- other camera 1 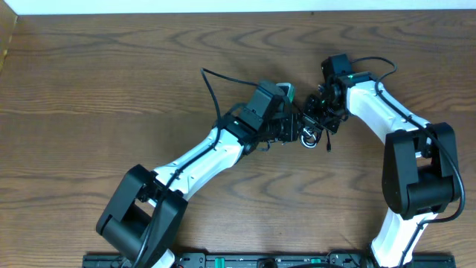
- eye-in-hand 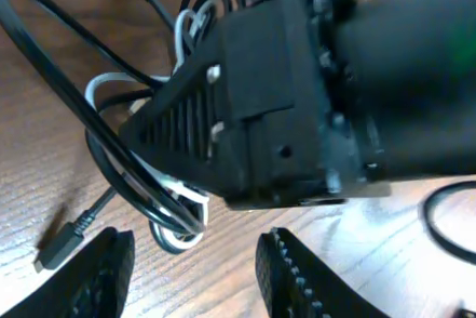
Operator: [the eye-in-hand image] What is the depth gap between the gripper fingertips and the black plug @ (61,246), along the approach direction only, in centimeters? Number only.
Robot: 5.4
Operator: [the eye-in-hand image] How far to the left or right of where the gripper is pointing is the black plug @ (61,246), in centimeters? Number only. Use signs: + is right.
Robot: -6.5
